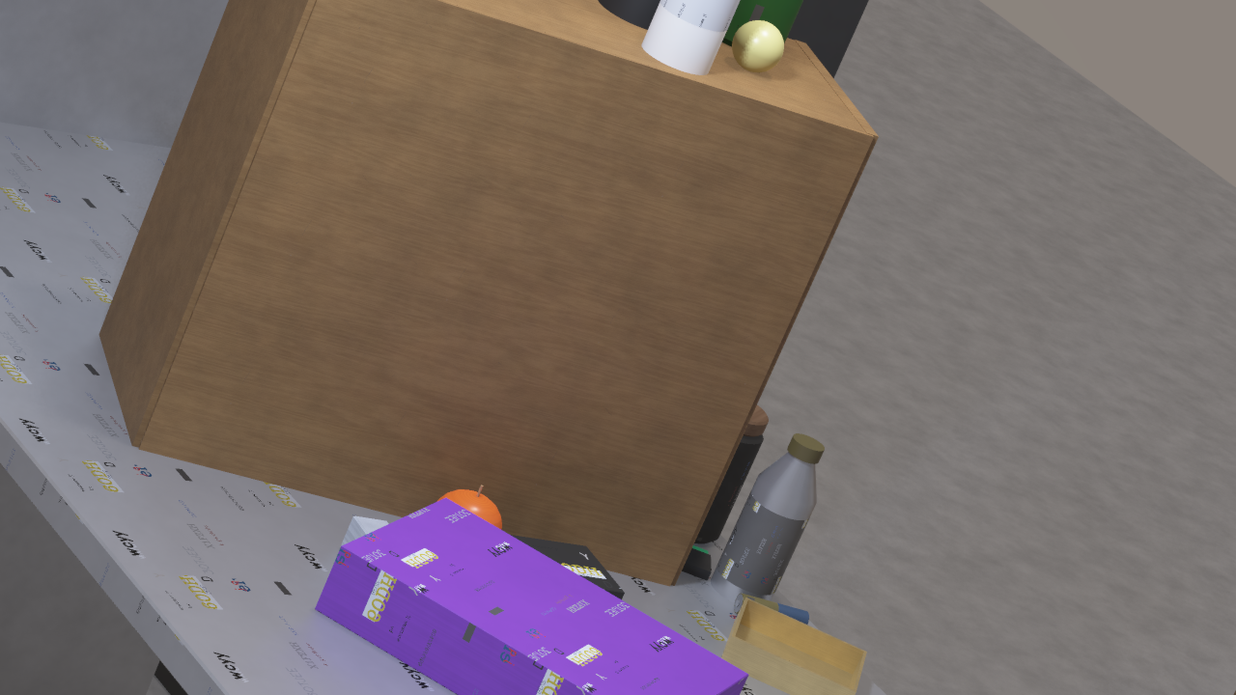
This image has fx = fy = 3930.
distant one of the plug at 698,563, the spot at 819,622: The spot at 819,622.
distant one of the spot at 944,536, the ball at 758,46: The spot at 944,536.
distant one of the spot at 872,486, the spot at 307,5: The spot at 872,486.
farther from viewpoint the spot at 834,384 vs the spot at 774,59: The spot at 834,384.
depth to the bottle at 771,523: 11.2 feet.
distance the tray at 792,653 to the bottle at 771,523: 0.4 feet.
lens-to-tray at 792,653 distance: 11.1 feet.
camera-to-spot at 315,387 distance: 10.6 feet.
